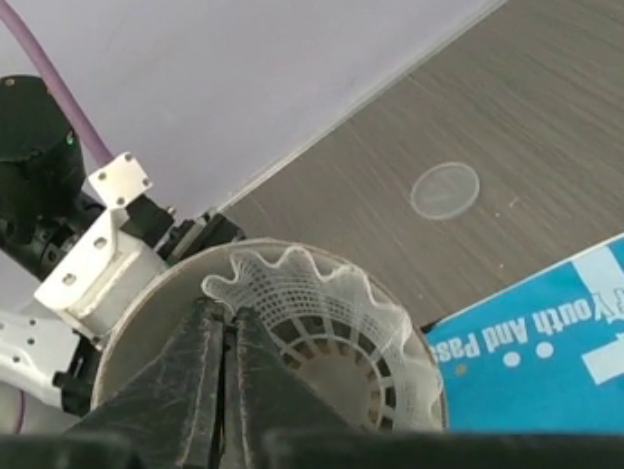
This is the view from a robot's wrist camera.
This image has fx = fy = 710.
Give me the range from the camera to point (18, 285).

about 0.863 metres

Ranking point (105, 288) and point (255, 323) by distance from the camera, which comes out farther?

point (105, 288)

What distance is point (424, 154) from the camera at?

about 0.742 metres

Find the depth of point (442, 82).

about 0.794 metres

What depth does the camera see point (76, 373) at?

about 0.562 metres

